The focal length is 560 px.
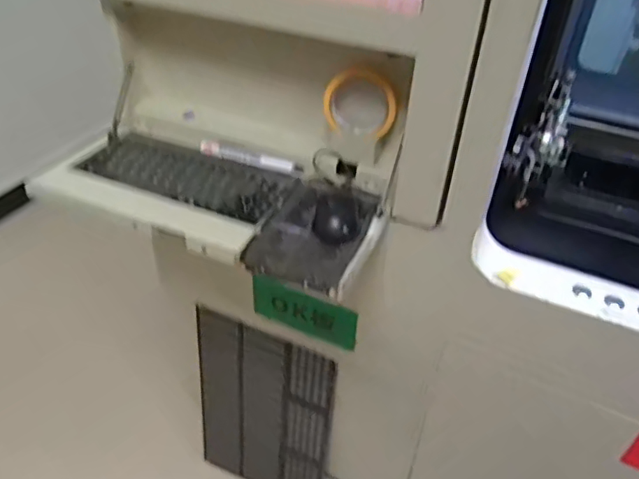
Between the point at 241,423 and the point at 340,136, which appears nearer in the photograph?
the point at 340,136

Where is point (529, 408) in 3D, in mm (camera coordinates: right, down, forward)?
(330, 266, 885)

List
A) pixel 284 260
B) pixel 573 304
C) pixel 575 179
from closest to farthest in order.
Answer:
pixel 284 260 < pixel 573 304 < pixel 575 179

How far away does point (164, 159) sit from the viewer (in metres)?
0.779

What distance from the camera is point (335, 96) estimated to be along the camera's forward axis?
2.461 ft

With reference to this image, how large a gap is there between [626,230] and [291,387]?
25.17 inches

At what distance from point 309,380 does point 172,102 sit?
54.8 cm

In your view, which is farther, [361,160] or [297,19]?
[361,160]

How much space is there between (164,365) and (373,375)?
0.751m

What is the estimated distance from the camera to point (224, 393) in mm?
1163

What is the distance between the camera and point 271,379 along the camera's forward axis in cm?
110.2

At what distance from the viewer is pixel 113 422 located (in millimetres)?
1472

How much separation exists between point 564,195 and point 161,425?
112.5 centimetres

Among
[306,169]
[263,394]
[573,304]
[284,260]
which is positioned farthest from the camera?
[263,394]

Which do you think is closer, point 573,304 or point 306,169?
point 573,304

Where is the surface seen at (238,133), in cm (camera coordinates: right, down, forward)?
(-12.3, -16.0, 84.8)

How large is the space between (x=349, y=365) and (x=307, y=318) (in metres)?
0.133

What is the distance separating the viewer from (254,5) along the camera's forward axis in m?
0.660

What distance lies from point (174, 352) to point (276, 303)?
26.52 inches

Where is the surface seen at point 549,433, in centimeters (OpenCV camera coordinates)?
(36.4, 30.8, 89.0)

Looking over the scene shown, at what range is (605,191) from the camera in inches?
37.25

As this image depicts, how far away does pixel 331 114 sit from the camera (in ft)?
2.474

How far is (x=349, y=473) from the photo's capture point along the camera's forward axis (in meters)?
1.177
